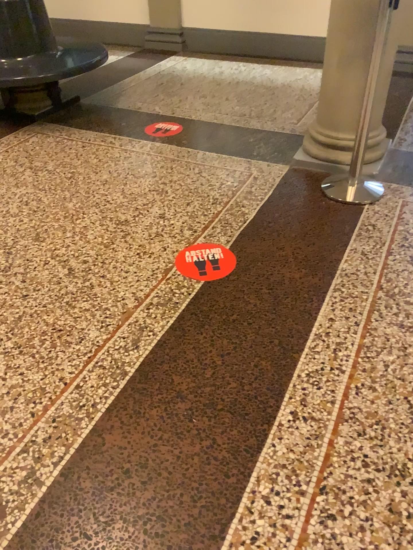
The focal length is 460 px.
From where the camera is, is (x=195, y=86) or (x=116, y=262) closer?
(x=116, y=262)

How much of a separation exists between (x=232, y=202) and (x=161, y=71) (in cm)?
294

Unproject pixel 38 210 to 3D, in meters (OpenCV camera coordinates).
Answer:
(-0.96, -0.34, 2.63)

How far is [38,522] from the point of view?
1274mm

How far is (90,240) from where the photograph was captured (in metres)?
2.37

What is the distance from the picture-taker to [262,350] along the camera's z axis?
5.75 feet

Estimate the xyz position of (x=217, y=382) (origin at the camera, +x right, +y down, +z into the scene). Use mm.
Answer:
(42, 409, 1642)

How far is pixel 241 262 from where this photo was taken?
2201 millimetres

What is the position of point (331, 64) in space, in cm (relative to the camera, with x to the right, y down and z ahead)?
(73, -119, 266)

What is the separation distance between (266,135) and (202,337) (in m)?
2.11

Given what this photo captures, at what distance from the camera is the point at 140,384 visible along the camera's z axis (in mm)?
1644

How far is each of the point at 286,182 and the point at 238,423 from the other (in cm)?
171

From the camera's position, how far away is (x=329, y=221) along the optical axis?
2465 millimetres

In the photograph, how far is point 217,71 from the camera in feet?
16.1

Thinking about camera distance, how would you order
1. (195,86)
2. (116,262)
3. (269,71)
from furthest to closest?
(269,71), (195,86), (116,262)

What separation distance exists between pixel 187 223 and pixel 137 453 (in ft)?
4.42

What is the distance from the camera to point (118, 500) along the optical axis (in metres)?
1.32

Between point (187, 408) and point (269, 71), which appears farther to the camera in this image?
point (269, 71)

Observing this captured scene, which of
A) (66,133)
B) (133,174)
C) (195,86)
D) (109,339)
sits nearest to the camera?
(109,339)

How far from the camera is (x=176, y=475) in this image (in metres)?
1.37

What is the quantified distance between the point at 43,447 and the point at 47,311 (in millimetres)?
647

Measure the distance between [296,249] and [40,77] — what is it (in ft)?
7.75

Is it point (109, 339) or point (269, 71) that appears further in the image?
point (269, 71)
